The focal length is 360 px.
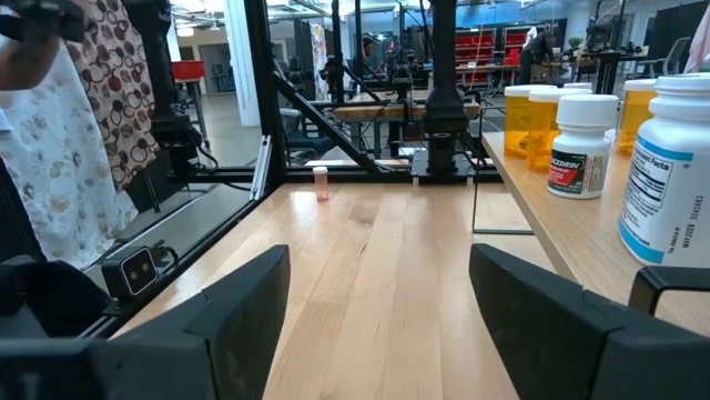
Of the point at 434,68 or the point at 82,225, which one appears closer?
the point at 434,68

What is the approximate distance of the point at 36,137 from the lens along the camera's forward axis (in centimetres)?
197.6

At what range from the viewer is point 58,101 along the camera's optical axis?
82.69 inches

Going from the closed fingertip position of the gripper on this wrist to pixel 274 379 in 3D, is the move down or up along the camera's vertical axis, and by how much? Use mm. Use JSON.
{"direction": "down", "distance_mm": 130}

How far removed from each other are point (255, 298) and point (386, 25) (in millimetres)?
3281

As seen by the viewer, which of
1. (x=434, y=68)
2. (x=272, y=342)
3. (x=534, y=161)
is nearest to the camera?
(x=272, y=342)

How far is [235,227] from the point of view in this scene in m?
0.608

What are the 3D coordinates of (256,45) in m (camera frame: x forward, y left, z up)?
(0.706, 0.197, 0.307)

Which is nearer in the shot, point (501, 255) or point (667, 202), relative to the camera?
point (501, 255)

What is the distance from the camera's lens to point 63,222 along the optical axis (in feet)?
7.072

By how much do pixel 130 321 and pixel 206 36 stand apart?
4.310 meters

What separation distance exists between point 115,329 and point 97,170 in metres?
2.560

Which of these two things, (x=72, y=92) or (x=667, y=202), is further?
(x=72, y=92)

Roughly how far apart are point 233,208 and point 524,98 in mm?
558

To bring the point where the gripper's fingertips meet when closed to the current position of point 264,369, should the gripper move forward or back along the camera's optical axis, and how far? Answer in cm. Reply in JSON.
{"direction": "back", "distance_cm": 2.6}

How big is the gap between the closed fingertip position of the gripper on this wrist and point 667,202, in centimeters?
13.4

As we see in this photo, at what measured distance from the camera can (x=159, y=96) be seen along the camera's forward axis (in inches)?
30.75

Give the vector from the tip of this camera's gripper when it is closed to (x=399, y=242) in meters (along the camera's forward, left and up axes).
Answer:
(0.411, -0.052, -0.042)

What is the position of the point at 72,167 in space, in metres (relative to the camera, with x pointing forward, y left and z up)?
(2.213, 1.763, 0.209)

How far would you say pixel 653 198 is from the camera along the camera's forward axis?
0.523ft

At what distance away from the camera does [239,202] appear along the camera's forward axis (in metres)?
0.735

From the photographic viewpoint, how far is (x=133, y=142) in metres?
2.661

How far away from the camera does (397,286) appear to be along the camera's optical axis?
0.418 meters

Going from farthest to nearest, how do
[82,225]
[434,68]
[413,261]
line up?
[82,225]
[434,68]
[413,261]

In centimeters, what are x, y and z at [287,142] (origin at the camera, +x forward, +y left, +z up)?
(85.8, 16.4, 13.8)

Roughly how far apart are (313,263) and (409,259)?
0.127m

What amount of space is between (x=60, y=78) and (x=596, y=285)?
2800 mm
